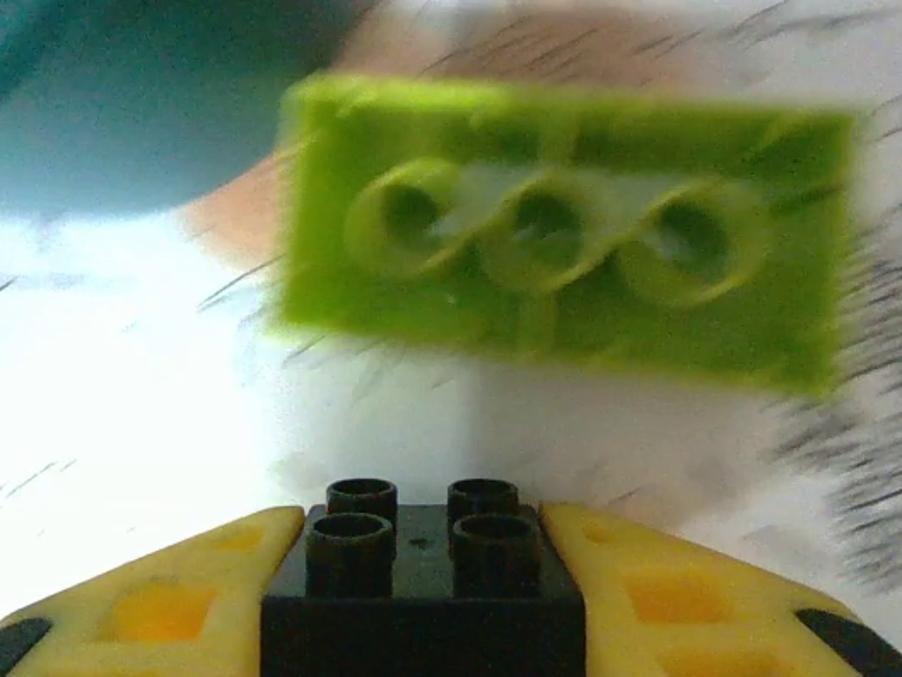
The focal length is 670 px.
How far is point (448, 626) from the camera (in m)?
0.065
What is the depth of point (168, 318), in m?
0.109
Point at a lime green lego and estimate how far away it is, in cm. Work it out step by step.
Position in the image: (477, 217)
Opposite edges: (293, 201), (844, 254)
Size in pixels = sqrt((844 - 293)^2 + (254 - 201)^2) = 554 px
True size ≈ 6.3 cm
Distance = focal length * true size / size in pixels = 670 * 6.3 / 554 = 7.6 cm
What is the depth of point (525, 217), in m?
0.079
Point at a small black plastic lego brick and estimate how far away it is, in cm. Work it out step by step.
Position in the image: (458, 604)
Opposite edges: (269, 588), (576, 588)
Size in pixels = 576 - 269 = 307 px
True size ≈ 3.1 cm
Distance = focal length * true size / size in pixels = 670 * 3.1 / 307 = 6.8 cm
